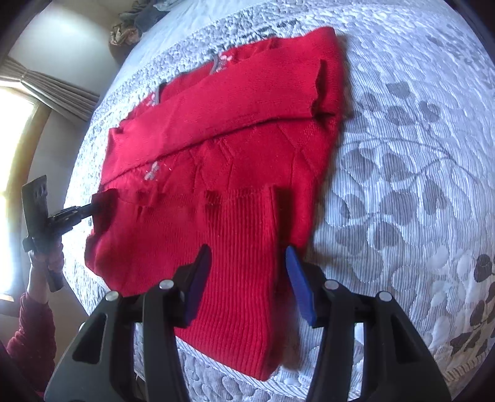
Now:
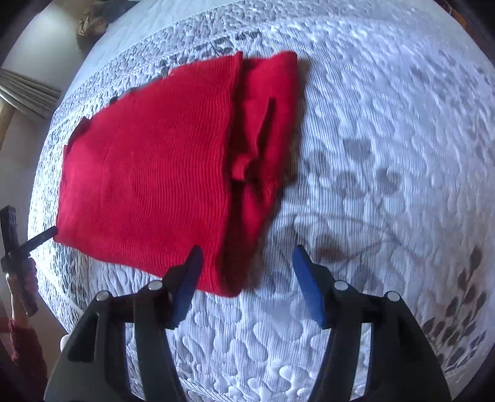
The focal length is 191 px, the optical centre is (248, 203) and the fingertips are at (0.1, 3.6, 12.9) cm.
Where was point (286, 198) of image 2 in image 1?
[348, 130]
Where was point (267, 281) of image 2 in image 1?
[340, 207]
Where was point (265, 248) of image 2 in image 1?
[334, 175]
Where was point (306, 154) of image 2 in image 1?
[357, 97]
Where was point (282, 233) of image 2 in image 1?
[350, 158]
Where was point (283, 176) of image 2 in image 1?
[342, 114]
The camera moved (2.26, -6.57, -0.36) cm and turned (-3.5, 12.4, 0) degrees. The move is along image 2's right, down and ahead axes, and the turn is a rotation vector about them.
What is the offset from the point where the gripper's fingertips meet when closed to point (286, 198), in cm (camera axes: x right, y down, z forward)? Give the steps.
Match in image 1: (348, 130)
Lens distortion: too large to triangulate
Estimated depth ≈ 14.6 cm
Right of the camera = (x - centre x) * depth / focal length = (286 - 248) * 14.6 / 191 = 2.9 cm
Down from the camera = (y - centre y) * depth / focal length = (198 - 203) * 14.6 / 191 = -0.4 cm
From the fingertips = (right, down, depth) - fingertips = (2.9, -0.4, 14.6) - (0.1, 3.6, 12.9) = (2.8, -4.0, 1.7) cm
Between the fingers? no
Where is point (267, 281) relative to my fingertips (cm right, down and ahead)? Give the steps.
Match in image 1: (340, 207)
Lens distortion: small
Without the rotation = (340, 207) rotated by (3.5, -12.4, 0) degrees = (293, 195)
Shift in y = 195 - 281 = -86 px
Pixels from centre = 195 - 203 = -8 px
Depth = (focal length * move down - pixels from centre * move ahead) / shift = (191 * (-6.57) - (-8) * (-0.36)) / (-86) = (-1254.87 - 2.88) / (-86) = -1257.75 / (-86) = 14.6 cm
Right of the camera ≈ 1.6 cm
Down from the camera ≈ 6.4 cm
From the fingertips = (right, down, depth) - fingertips = (1.6, 6.4, 14.6) - (0.1, 3.6, 12.9) = (1.5, 2.8, 1.7) cm
Between the fingers? no
